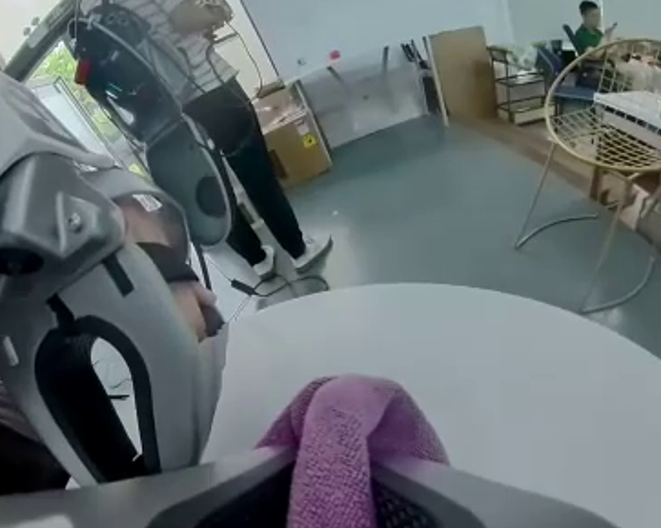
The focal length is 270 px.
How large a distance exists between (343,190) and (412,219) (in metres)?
0.64

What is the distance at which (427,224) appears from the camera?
129.4cm

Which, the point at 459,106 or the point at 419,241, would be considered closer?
the point at 419,241

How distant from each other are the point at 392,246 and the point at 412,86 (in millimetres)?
1917

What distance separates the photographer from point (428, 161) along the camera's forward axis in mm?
1778

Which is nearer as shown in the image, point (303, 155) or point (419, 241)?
point (419, 241)

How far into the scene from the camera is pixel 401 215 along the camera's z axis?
141.5cm

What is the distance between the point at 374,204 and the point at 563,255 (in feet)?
3.23

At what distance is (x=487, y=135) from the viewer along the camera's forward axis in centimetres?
185.0

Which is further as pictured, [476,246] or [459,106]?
[459,106]

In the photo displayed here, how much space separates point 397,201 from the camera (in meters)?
1.52

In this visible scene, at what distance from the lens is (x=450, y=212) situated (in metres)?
1.30

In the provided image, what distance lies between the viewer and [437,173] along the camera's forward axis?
161.2 centimetres

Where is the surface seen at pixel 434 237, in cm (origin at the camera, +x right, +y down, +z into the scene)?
(46.2, -12.6, 120.7)

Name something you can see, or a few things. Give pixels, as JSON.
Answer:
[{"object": "standing person", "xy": [172, 40]}, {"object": "wire chair", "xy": [618, 132]}, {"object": "purple cloth", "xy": [335, 477]}, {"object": "round white bench", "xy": [563, 405]}]

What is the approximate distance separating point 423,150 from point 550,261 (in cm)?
131.8

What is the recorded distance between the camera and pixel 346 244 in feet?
4.56

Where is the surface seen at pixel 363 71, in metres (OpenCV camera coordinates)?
(0.283, -1.674, 2.219)
